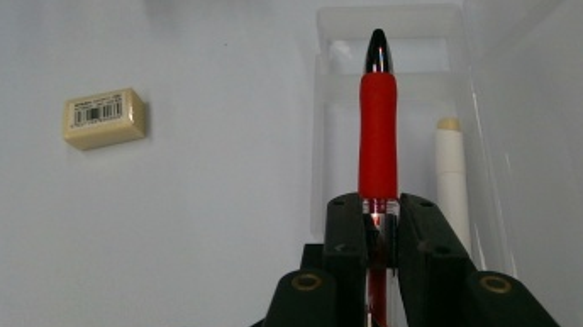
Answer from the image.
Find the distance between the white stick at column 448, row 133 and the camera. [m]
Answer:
0.162 metres.
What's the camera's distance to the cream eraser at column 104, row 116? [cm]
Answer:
17.3 centimetres.
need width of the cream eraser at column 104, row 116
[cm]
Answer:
2.5 centimetres.
